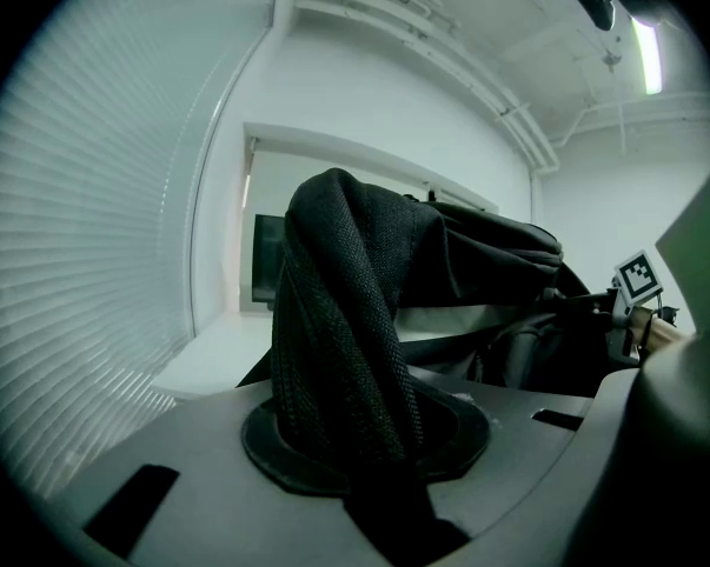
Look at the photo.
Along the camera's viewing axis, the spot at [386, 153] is 973 millimeters out.
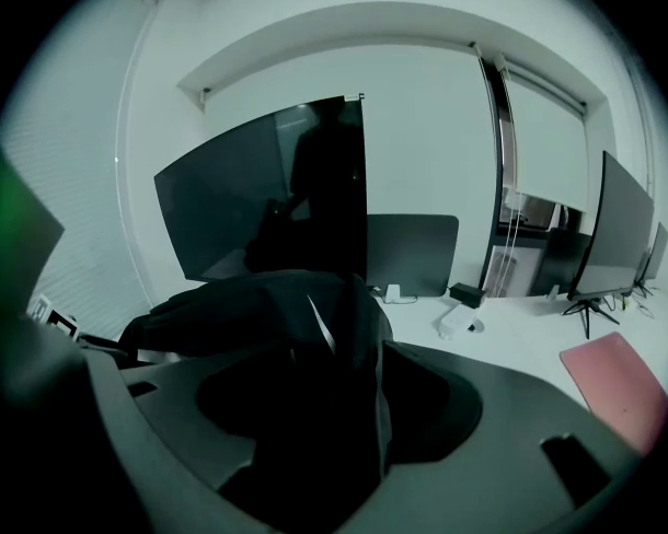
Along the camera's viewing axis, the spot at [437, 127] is 411 millimeters out.
